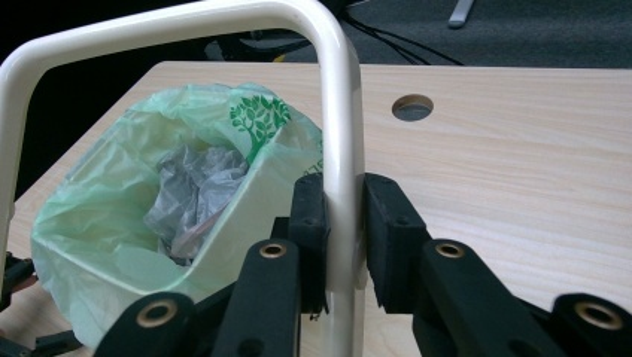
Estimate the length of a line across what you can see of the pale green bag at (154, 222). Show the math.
Actual span ≈ 21.3 cm
Endpoints: (70, 323), (265, 90)
Span in the image = √((265 − 70)² + (323 − 90)²) = 304 px
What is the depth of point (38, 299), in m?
0.37
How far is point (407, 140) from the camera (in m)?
0.37
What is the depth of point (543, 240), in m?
0.27
